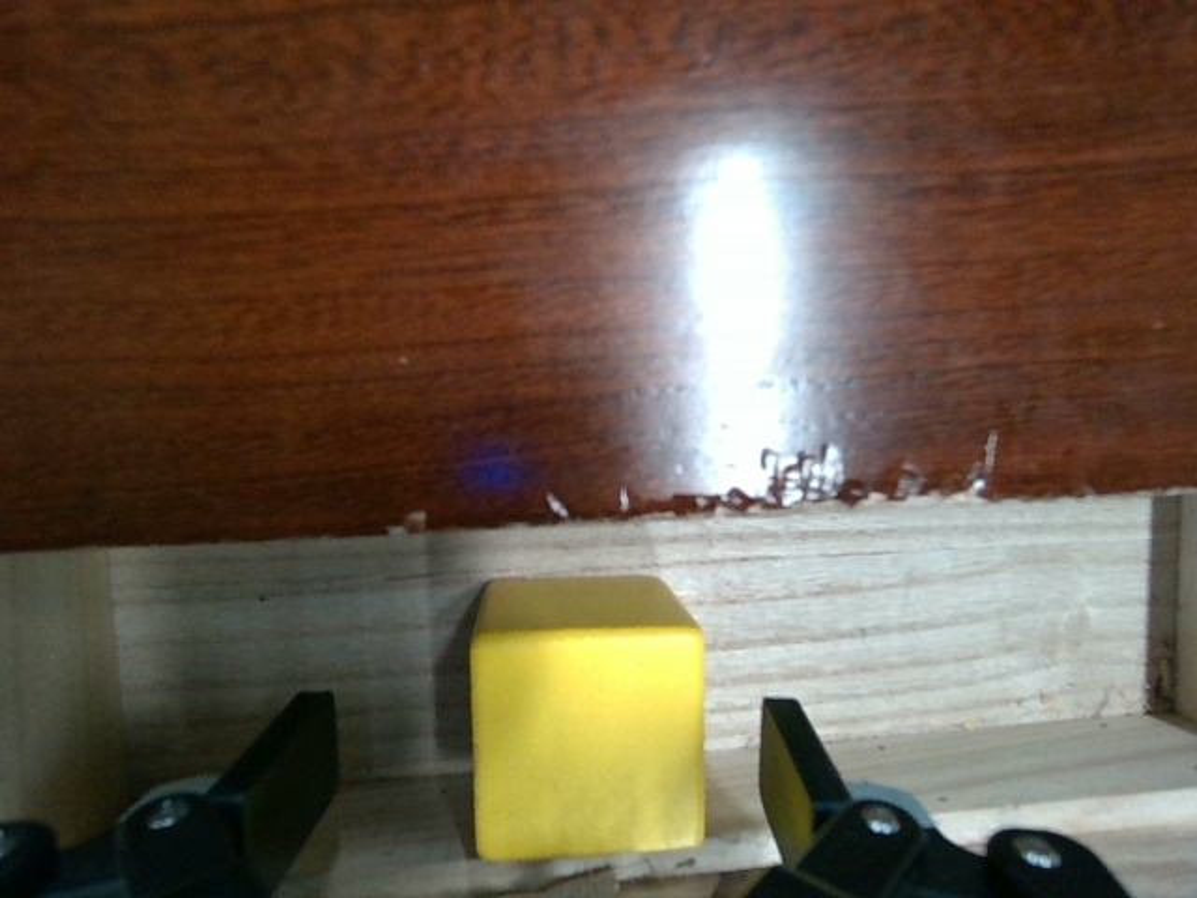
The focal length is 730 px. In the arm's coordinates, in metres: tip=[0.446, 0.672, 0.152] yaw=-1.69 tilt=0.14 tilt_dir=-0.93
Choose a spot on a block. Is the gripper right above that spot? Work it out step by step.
Block: pixel (586, 717)
Where the gripper would land: (555, 715)
Offset right in the picture ≈ 0.006 m
Offset up in the picture ≈ 0.005 m
Picture right, in the arm's axes = (cos(yaw), sin(yaw)) = (cos(-1.69), sin(-1.69)) = (-0.119, -0.993)
Picture up, in the arm's axes = (-sin(yaw), cos(yaw)) = (0.993, -0.119)
Move = offset right × picture right + offset up × picture up = 0.006 × (-0.119, -0.993) + 0.005 × (0.993, -0.119) = (0.004, -0.007) m
Goal = tip + move = (0.446, 0.672) + (0.004, -0.007) = (0.450, 0.665) m
Length of the move = √(0.004² + (-0.007)²) = 0.008 m
Lined up (within 0.02 m)? 0.008 < 0.02, so yes
